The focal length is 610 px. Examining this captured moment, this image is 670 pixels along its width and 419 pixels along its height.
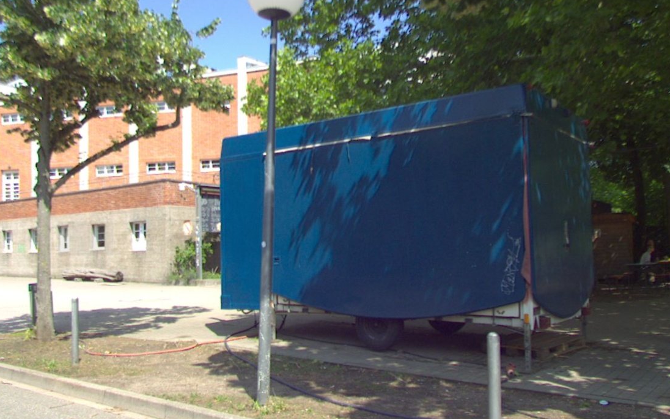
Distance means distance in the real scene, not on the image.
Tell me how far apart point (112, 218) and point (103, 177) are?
414 inches

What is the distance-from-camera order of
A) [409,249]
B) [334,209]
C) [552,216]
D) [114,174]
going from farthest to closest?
[114,174]
[334,209]
[409,249]
[552,216]

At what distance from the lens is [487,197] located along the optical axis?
22.4 feet

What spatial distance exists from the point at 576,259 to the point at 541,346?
1115 millimetres

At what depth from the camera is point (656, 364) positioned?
7.14 m

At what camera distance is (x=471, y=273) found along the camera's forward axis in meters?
6.86

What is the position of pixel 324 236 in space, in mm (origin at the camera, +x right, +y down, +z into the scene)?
(-143, 347, 8053)

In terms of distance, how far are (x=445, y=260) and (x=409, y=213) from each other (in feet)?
2.30

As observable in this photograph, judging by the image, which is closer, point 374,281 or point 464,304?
point 464,304

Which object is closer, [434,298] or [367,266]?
[434,298]

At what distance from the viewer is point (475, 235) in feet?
22.5

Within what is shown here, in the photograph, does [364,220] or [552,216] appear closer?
[552,216]

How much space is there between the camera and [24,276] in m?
30.6

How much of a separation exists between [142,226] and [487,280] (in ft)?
68.2

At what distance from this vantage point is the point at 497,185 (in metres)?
6.73

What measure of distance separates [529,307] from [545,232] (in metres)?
0.80

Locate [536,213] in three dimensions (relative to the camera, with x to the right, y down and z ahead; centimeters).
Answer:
(208, 5, 658)

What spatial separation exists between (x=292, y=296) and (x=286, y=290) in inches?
5.0

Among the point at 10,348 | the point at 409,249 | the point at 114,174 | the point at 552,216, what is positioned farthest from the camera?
the point at 114,174

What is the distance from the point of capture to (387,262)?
24.6 feet

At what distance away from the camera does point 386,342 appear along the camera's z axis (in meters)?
7.51

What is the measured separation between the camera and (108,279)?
83.0 ft

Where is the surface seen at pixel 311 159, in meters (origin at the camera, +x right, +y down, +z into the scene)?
(-0.32, -0.64, 8.25)
